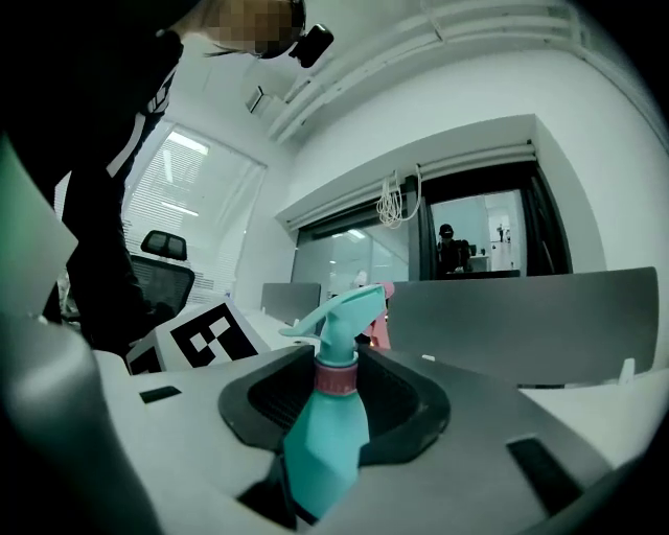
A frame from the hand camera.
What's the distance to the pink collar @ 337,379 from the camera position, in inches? Looks like 3 inches.
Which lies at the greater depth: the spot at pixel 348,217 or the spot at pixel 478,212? The spot at pixel 348,217, it's more distant.
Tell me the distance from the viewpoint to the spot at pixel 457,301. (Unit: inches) That's 13 inches.
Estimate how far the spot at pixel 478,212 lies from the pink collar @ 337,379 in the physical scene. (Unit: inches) It's about 50 inches.
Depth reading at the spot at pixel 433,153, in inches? It's roughly 26 inches from the lens.
